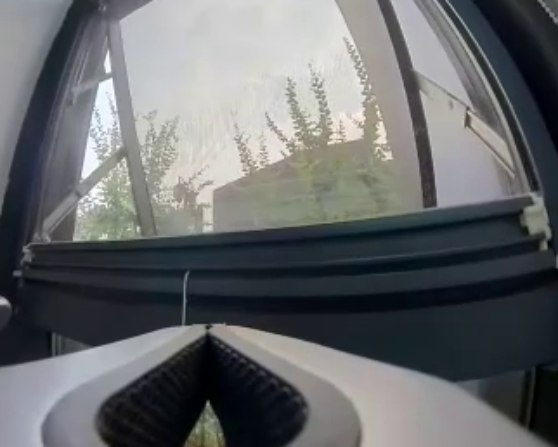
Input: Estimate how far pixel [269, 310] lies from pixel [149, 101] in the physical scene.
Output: 62.4 centimetres
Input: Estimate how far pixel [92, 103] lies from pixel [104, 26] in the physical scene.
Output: 25.4 centimetres
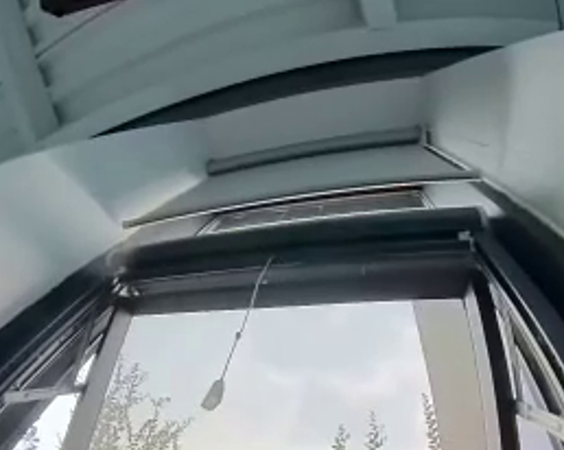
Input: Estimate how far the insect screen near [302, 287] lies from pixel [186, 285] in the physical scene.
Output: 21.7 centimetres
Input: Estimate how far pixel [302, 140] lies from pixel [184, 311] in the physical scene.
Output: 78.3 centimetres
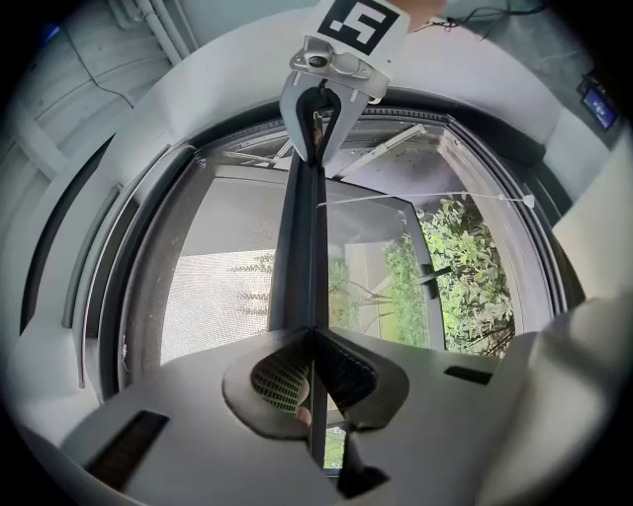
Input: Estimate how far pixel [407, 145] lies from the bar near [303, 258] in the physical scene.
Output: 53.5 centimetres
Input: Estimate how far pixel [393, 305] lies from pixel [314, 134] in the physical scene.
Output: 44.8 centimetres
